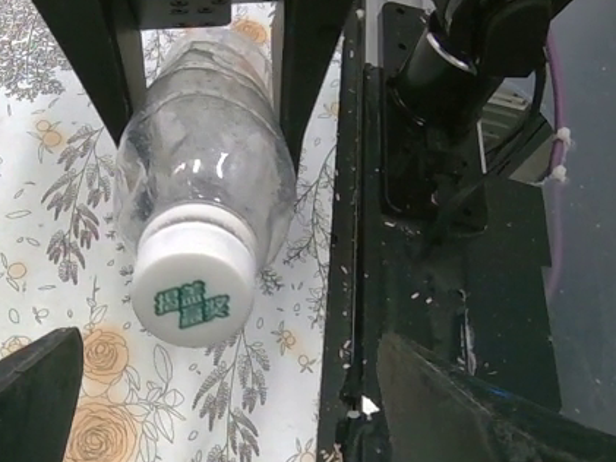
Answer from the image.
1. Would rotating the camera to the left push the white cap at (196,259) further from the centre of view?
No.
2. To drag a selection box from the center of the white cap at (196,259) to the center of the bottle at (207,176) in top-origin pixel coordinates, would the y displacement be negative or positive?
Negative.
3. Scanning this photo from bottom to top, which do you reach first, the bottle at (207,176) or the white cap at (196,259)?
The white cap.
